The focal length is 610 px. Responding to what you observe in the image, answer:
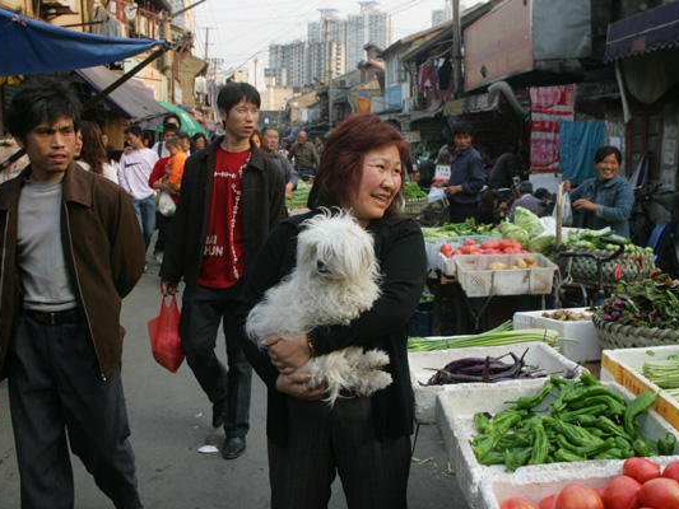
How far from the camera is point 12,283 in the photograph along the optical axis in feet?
8.28

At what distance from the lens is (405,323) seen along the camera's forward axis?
6.52 feet

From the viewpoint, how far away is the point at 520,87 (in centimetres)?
1628

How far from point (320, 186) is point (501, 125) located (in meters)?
16.8

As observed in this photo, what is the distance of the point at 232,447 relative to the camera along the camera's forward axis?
3890 millimetres

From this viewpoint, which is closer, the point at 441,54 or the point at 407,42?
the point at 441,54

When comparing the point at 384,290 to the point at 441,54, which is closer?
the point at 384,290

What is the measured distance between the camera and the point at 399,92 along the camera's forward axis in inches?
1558

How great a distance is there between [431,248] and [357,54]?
7458 centimetres

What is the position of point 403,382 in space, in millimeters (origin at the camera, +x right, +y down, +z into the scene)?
(209, 420, 2010)

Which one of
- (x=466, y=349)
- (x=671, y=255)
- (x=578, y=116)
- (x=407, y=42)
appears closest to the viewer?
(x=466, y=349)

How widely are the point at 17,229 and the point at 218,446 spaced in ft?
6.87

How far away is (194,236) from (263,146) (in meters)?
4.49

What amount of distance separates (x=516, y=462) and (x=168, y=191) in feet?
22.4

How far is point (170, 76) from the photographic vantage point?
3700 cm

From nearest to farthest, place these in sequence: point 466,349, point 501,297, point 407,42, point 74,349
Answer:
point 74,349
point 466,349
point 501,297
point 407,42

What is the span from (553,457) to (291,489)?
1035mm

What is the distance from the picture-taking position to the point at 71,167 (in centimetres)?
269

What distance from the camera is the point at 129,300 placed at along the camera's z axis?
7838mm

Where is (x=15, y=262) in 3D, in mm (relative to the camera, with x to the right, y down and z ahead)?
(-1357, 35, 2556)

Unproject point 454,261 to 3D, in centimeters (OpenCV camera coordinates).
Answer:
(98, 6, 526)

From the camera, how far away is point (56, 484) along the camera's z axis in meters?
2.62
